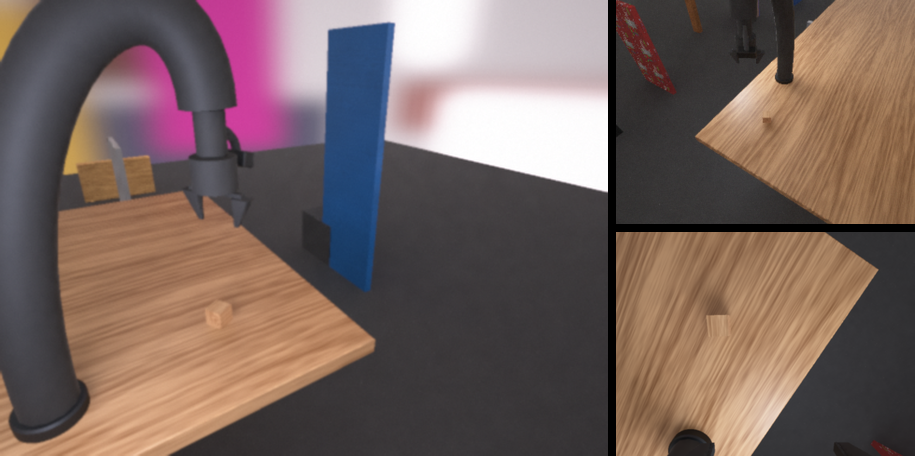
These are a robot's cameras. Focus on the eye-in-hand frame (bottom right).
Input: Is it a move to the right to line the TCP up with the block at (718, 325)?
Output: no
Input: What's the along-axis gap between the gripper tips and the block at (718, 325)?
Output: Roughly 199 mm.
